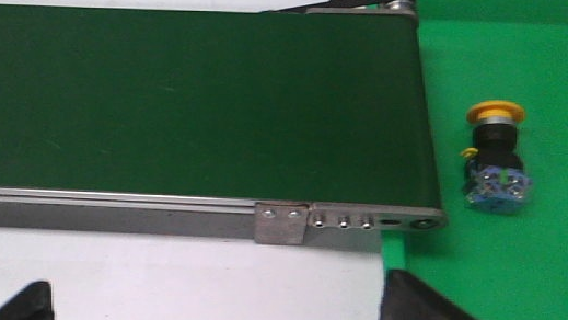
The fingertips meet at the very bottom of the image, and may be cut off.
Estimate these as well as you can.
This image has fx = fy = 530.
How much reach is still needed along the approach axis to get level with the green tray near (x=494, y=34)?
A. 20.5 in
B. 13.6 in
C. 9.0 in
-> B.
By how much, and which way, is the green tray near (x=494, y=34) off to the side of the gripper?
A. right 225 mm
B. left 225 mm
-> A.
